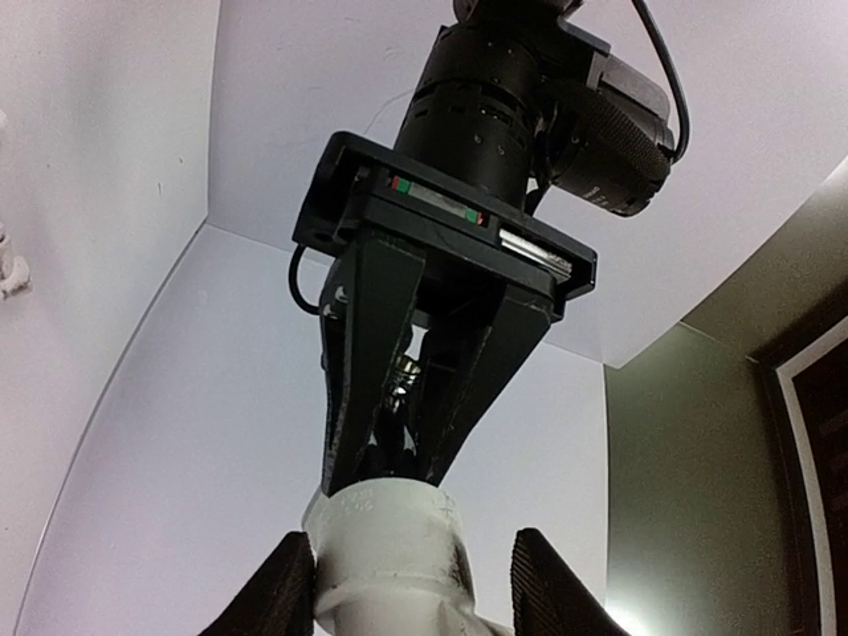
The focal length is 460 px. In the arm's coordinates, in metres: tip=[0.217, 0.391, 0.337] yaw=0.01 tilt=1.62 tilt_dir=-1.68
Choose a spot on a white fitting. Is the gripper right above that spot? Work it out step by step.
White fitting: pixel (392, 562)
Going straight down, the gripper lands at: (363, 535)
Gap right in the image ~ 0.006 m
Gap up in the image ~ 0.008 m (measured parallel to the ground, though from here the point appears below the landing spot)
Image right, in the arm's axes = (cos(yaw), sin(yaw)) = (cos(0.01), sin(0.01)) = (1.000, 0.010)
Image up, in the arm's axes = (-sin(yaw), cos(yaw)) = (-0.010, 1.000)
Move = gap right * image right + gap up * image up = 0.006 * (1.000, 0.010) + 0.008 * (-0.010, 1.000) = (0.006, 0.008) m
New position = tip + move = (0.217, 0.391) + (0.006, 0.008) = (0.223, 0.399) m
Distance to move = sqrt(0.006**2 + 0.008**2) = 0.010 m
Lined up (within 0.02 m)? 0.010 < 0.02, so yes
